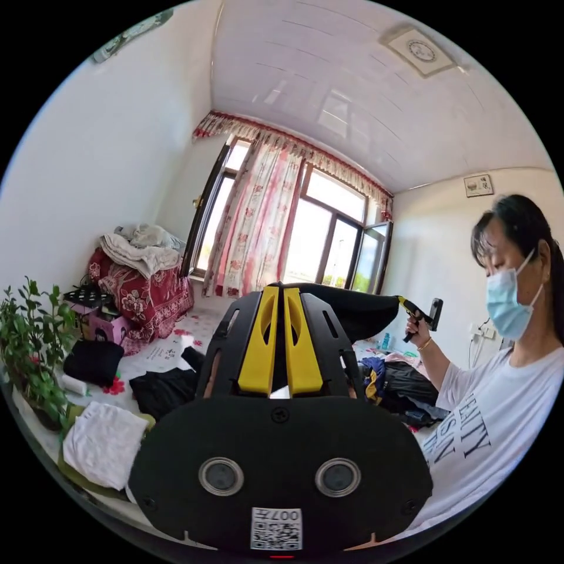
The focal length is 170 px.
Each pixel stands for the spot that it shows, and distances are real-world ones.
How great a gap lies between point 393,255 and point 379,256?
241mm

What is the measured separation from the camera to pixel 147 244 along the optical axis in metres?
1.123

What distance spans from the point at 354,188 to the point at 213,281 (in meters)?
2.814

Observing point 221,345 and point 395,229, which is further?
point 395,229

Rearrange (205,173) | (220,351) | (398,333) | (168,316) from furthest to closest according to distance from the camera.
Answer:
(398,333) → (205,173) → (168,316) → (220,351)

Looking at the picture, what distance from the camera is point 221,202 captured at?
198.1cm

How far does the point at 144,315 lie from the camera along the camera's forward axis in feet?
2.934

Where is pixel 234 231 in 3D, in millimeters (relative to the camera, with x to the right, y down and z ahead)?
(-626, -709, 1971)

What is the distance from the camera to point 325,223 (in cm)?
256.4

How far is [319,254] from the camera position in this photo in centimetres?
263.5

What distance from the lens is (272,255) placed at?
220.0 centimetres

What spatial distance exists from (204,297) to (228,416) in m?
2.210

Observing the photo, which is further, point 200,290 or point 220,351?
point 200,290

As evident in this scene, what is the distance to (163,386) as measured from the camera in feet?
1.953

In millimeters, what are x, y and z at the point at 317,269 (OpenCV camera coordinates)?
(549, -286, 2683)

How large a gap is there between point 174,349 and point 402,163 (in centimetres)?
356.8

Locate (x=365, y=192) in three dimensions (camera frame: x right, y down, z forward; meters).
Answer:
(1.424, -1.654, 2.408)

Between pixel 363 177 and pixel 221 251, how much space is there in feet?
8.779

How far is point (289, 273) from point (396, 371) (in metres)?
1.916

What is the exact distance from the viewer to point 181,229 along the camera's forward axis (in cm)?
169.5

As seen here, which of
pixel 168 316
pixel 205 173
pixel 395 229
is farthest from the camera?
pixel 395 229

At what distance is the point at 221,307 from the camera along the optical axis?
6.824 ft

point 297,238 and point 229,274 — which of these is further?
point 297,238
